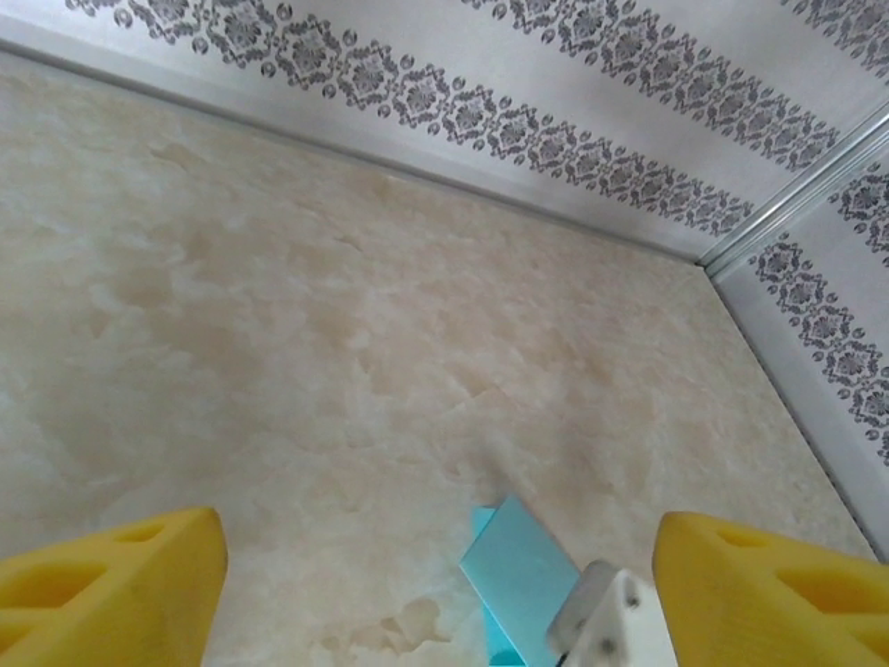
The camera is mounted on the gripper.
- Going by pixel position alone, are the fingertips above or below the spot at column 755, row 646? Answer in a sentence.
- In the shot, the fingertips are above the spot at column 755, row 646.
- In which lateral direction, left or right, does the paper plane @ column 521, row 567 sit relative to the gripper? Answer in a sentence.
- To grasp the paper plane @ column 521, row 567, the jaws have to slide right.
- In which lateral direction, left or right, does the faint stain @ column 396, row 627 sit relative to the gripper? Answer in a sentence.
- To grasp the faint stain @ column 396, row 627, the jaws have to slide left.
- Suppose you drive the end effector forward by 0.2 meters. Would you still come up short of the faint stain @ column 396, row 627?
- no
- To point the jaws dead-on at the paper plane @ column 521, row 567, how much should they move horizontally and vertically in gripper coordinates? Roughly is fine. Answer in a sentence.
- In the gripper frame, pointing the fingers straight at the paper plane @ column 521, row 567 calls for a shift of 6 centimeters right and 23 centimeters down.
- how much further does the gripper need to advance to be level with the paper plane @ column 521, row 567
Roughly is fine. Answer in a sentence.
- Ignoring sideways offset, the paper plane @ column 521, row 567 is ahead of the fingertips along the gripper's pointing direction by 19 centimeters.
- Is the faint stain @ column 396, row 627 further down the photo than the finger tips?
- Yes.
